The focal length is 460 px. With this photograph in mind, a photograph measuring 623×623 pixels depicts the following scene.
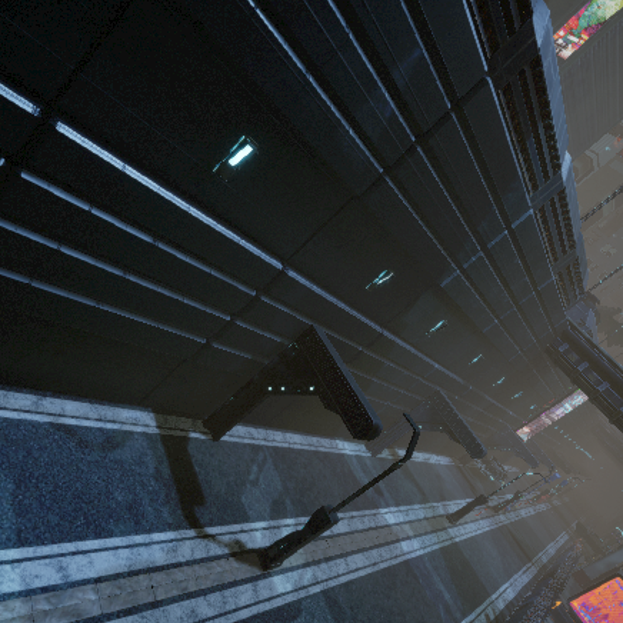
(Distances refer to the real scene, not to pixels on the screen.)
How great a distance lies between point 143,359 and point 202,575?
533cm

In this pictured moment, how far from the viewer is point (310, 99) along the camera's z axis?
8.22 metres

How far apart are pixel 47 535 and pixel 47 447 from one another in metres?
1.94

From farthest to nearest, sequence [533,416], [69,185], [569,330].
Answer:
[533,416]
[569,330]
[69,185]

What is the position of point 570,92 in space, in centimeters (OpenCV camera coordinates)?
(1583, -1343, 2919)

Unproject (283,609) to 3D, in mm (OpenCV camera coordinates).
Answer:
(-747, 7776, 11749)

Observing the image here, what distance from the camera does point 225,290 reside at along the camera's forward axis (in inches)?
422

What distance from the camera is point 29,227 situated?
7551mm

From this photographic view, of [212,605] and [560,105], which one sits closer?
[212,605]

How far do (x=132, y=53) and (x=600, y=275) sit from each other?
246ft

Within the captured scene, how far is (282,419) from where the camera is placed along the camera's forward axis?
702 inches

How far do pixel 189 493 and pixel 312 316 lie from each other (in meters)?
5.89

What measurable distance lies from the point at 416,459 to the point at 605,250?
55201 millimetres

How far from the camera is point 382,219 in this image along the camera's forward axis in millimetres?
11551

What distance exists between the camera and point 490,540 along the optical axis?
98.3 feet

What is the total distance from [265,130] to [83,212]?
354 cm

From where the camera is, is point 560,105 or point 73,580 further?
point 560,105

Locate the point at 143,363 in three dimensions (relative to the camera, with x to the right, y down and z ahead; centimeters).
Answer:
(-435, 135, 1155)

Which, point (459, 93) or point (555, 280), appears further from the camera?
point (555, 280)

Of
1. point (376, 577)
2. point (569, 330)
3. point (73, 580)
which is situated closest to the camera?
point (73, 580)

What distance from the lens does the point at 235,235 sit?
9.75 m

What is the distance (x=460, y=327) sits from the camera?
19.4m

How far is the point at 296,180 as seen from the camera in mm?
9652
